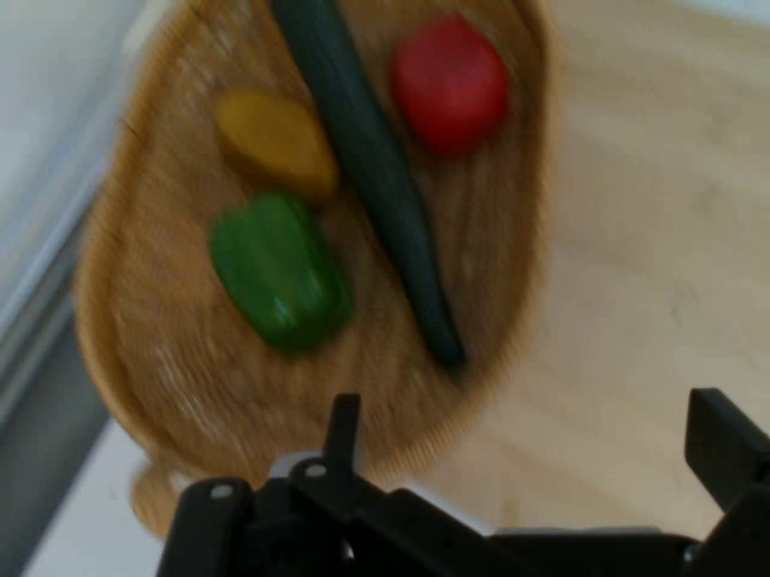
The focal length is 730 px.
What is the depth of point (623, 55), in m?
0.51
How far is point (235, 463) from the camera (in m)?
0.42
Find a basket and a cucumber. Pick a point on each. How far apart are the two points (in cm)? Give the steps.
Basket: at (212, 402), depth ≈ 43.7 cm
Cucumber: at (373, 161), depth ≈ 43.6 cm
Difference in the image plane ≈ 17.4 cm
Depth difference = 43.7 − 43.6 = 0.1 cm
Straight-line distance = √(difference in the image plane² + depth difference²) = √(17.4² + 0.1²) = 17.4 cm
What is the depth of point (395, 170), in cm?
43.6
